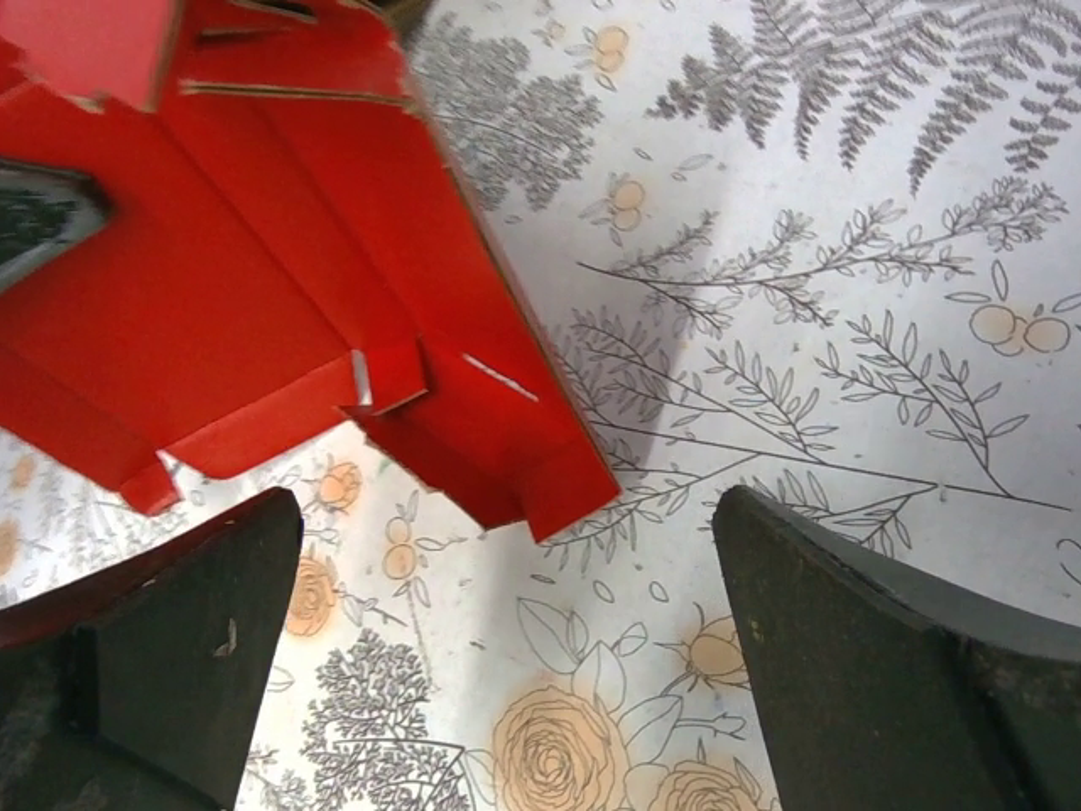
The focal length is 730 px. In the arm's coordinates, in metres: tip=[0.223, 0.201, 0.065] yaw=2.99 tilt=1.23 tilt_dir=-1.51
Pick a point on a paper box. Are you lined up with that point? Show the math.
Paper box: pixel (286, 299)
Where the gripper would land if lowered straight down: (623, 537)
Error right in the picture: about -0.085 m
Error up in the picture: about 0.073 m
Picture right, in the arm's axes = (cos(yaw), sin(yaw)) = (cos(2.99), sin(2.99)) = (-0.989, 0.151)
Picture up, in the arm's axes = (-sin(yaw), cos(yaw)) = (-0.151, -0.989)
Move = error right * picture right + error up * picture up = -0.085 * (-0.989, 0.151) + 0.073 * (-0.151, -0.989) = (0.073, -0.085) m
Goal = tip + move = (0.223, 0.201) + (0.073, -0.085) = (0.296, 0.116) m
Distance to move = sqrt(0.073^2 + (-0.085)^2) = 0.112 m
Lined up (within 0.02 m)? 0.112 >= 0.02, so no
